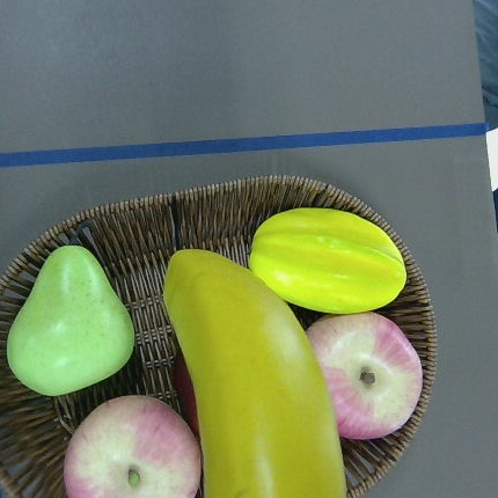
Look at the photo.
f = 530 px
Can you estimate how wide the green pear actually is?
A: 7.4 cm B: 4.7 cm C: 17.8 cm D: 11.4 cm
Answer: A
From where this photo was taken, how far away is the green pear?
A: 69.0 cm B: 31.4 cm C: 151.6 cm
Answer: B
